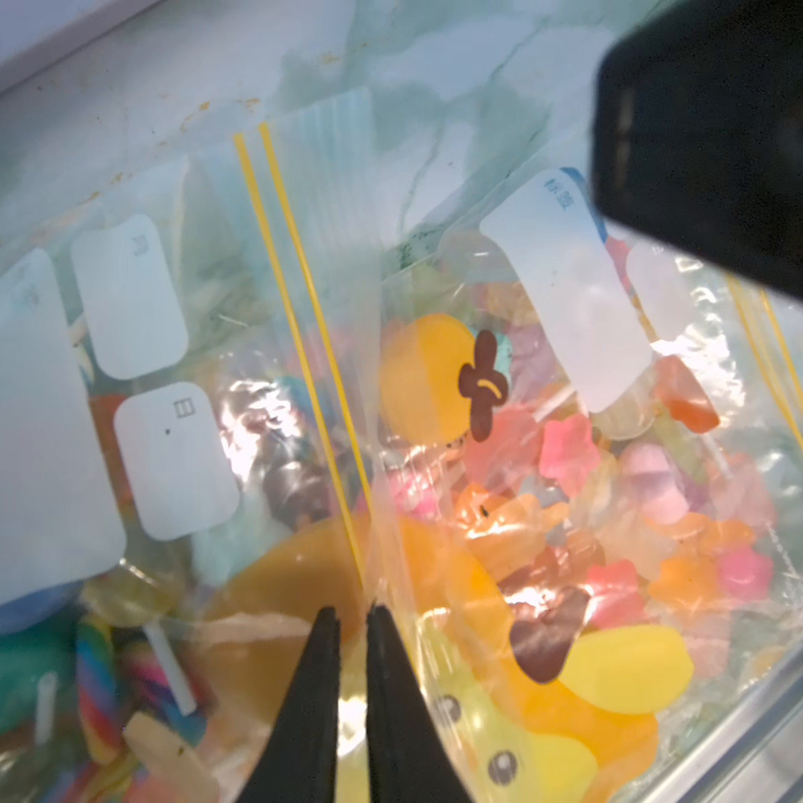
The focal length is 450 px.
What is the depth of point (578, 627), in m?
0.12
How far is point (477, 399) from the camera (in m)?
0.11
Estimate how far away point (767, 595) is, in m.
0.15
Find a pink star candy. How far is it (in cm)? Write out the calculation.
Position in the image: (570, 453)
Edges: (557, 421), (579, 493)
Size in pixels = √((579 - 557)² + (493 - 421)²) = 75 px
Real size ≈ 2.1 cm
Distance from the camera = focal length · real size / size in pixels = 450 · 2.1 / 75 = 12.6 cm
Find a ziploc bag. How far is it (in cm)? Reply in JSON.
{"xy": [25, 503], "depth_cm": 8.1}
